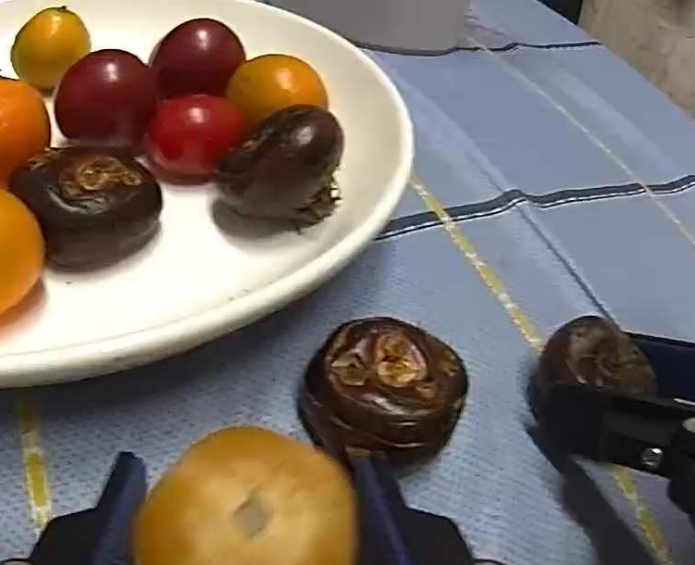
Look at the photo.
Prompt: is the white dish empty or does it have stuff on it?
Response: it has several pieces of fruit on it.

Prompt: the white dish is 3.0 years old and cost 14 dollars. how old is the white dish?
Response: 3.0 years

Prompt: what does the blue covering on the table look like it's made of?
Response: woven fabric

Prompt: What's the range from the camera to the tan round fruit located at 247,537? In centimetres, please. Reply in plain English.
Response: Along the camera's viewing axis, the tan round fruit located at 247,537 is 9.0 cm out.

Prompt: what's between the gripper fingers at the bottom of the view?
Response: a round orange-tan fruit

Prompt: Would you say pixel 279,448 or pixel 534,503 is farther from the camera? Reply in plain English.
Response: Between pixel 279,448 and pixel 534,503, the more distant from the lens is pixel 534,503.

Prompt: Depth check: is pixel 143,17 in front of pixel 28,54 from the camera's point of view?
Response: No.

